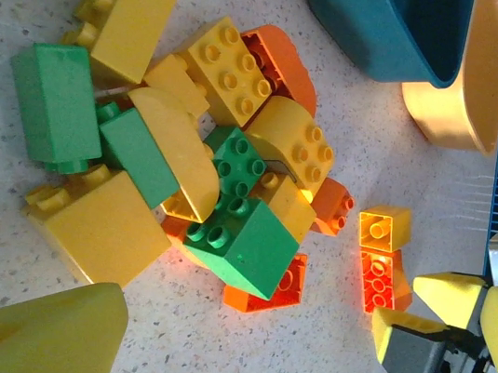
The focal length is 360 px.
If the wrist camera were aimed at the orange-red lego at (331, 204), which way should it pan to aim at the green brick at (131, 150), left or right?
A) left
B) right
A) left
Of the green brick at (131, 150) and the green lego at (52, 73), how many sit further left in the photo than the green lego at (52, 73): one or none?
A) one
B) none
B) none
Starting at the camera, which would the arm touch after the longer straight move, the green lego at (52, 73) or the orange-red lego at (331, 204)?
A) the green lego
B) the orange-red lego
B) the orange-red lego
Treating the image as a 2D array with row 0 at the bottom, is the green lego at (52, 73) in a higher-numbered row than the orange-red lego at (331, 204)?
A) yes
B) no
A) yes
If the orange-red lego at (331, 204) and the green lego at (52, 73) swapped places, would the orange-red lego at (331, 204) end up farther right in the picture?
A) yes
B) no
B) no
With scissors working down from the picture's top, which of the orange-red lego at (331, 204) or the green lego at (52, 73) do they reach first?
A) the green lego
B) the orange-red lego
A) the green lego
